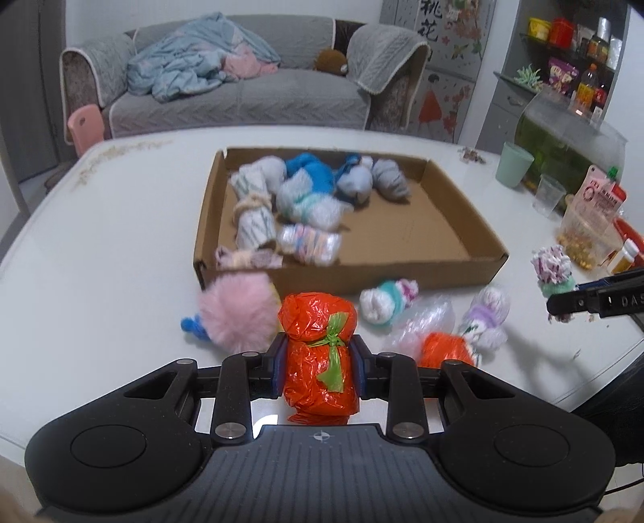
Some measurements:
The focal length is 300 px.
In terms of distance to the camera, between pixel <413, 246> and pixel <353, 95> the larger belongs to pixel <353, 95>.
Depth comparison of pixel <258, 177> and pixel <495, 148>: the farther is pixel <495, 148>.
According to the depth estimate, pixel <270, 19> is one hundred twenty-two centimetres from the camera.
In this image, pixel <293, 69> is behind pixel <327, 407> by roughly one hundred twenty-six centimetres.
